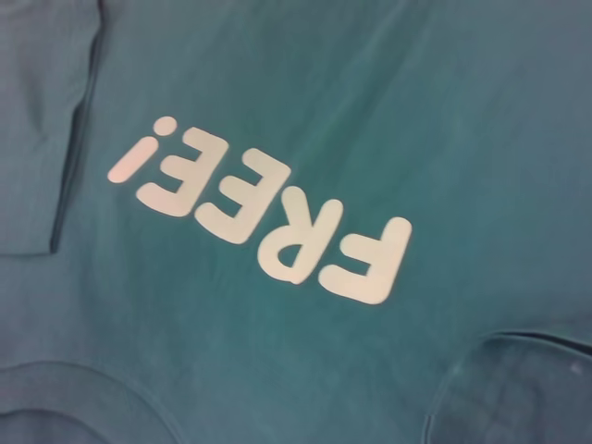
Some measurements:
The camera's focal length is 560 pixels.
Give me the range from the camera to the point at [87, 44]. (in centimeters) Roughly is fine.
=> 38 centimeters
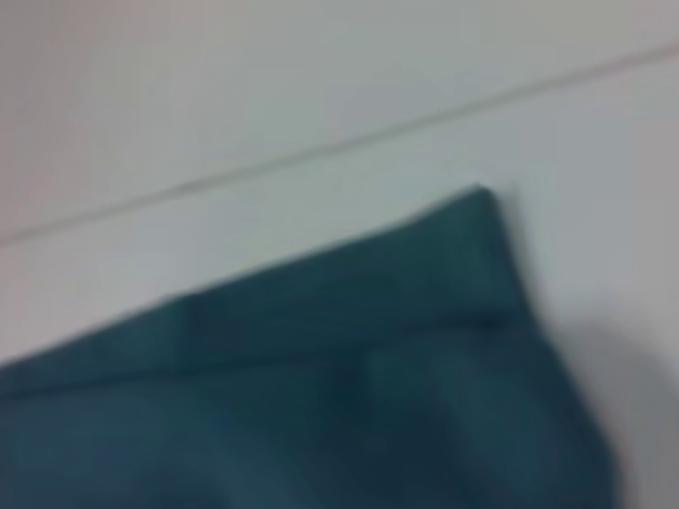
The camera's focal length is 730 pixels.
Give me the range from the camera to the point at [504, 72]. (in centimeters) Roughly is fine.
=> 34 centimeters
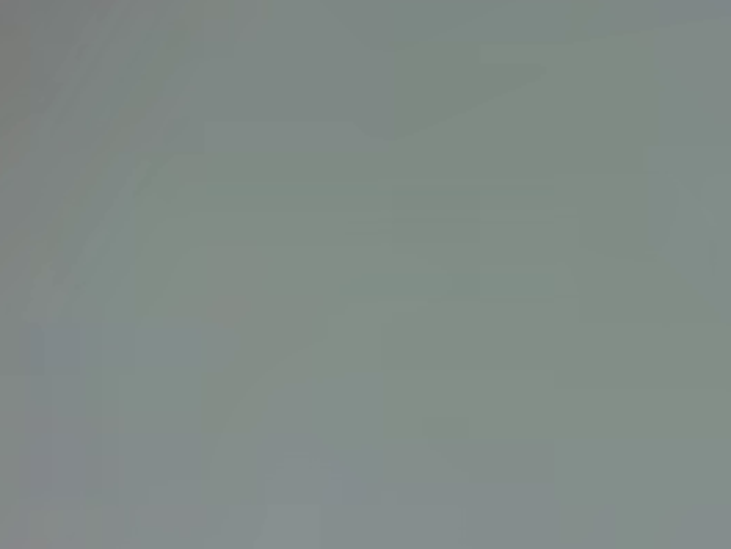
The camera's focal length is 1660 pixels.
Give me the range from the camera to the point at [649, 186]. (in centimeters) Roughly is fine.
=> 44 centimeters
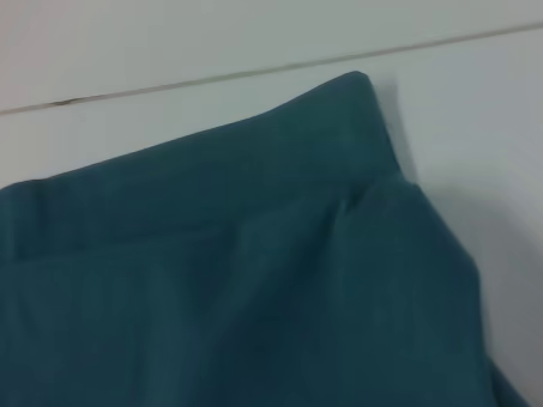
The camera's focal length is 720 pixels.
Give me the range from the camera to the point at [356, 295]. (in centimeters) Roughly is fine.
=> 25 centimeters
